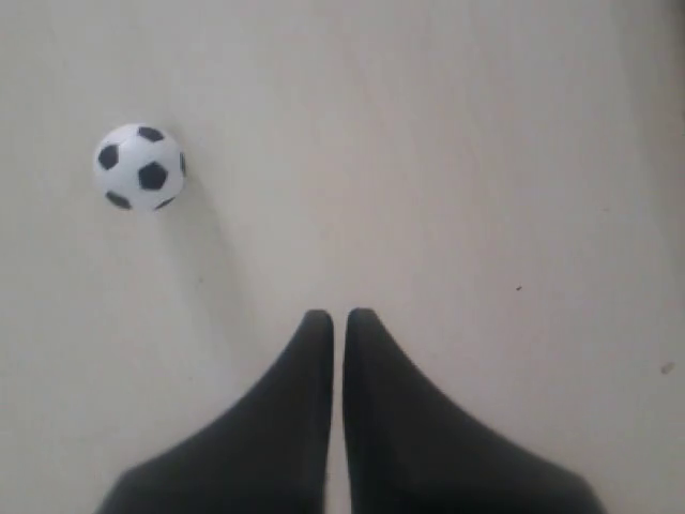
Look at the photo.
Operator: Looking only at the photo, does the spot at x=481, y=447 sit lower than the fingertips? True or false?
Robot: True.
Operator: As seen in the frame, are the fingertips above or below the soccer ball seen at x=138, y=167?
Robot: Below.
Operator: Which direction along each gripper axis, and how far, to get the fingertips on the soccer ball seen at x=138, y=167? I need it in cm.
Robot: Left: 7.8 cm / up: 2.5 cm / forward: 9.5 cm.
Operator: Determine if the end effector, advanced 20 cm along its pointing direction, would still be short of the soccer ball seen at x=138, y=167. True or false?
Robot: False.
